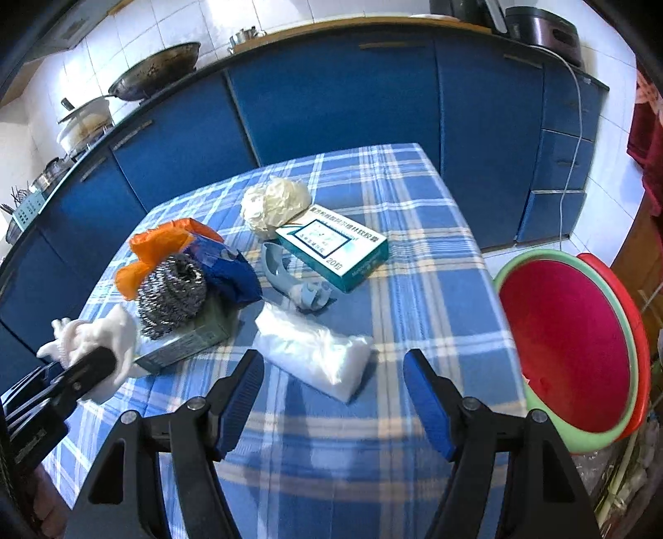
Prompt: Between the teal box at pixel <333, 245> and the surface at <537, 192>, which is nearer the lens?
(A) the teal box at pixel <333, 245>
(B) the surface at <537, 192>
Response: A

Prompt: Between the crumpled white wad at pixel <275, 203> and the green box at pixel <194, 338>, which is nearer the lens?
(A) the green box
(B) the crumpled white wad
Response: A

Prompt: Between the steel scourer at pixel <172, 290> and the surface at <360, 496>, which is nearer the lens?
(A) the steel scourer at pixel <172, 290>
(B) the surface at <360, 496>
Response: B

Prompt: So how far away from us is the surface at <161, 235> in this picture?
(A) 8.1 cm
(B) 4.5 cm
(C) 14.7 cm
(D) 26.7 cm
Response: C

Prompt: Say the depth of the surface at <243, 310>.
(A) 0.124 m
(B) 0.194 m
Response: B

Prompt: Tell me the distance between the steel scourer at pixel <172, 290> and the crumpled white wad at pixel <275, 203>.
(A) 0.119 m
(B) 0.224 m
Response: A

